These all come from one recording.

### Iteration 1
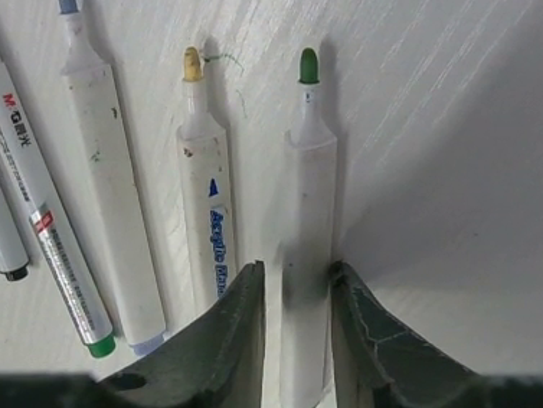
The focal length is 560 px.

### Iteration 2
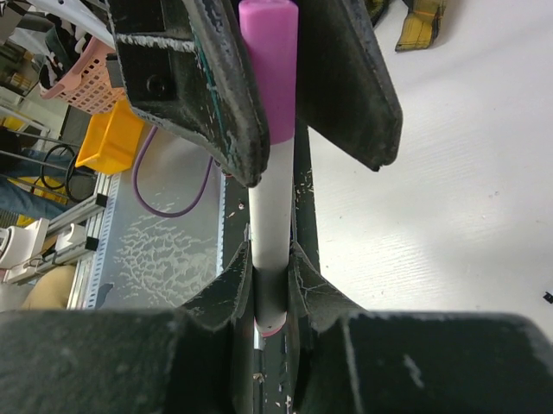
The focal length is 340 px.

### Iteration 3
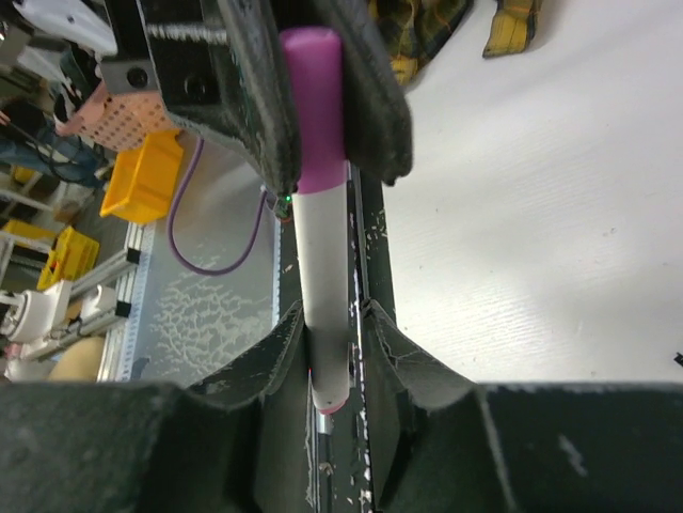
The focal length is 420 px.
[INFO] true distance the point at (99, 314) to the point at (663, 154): 85.1 centimetres
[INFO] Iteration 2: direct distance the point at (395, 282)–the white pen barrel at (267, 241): 27.2 centimetres
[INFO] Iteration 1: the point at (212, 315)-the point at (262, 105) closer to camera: the point at (212, 315)
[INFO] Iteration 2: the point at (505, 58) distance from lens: 34.4 centimetres
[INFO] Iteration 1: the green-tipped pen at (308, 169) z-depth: 13.0 centimetres
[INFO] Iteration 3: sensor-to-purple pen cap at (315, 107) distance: 7.4 centimetres
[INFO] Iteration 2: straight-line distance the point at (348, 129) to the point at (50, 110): 519.2 centimetres
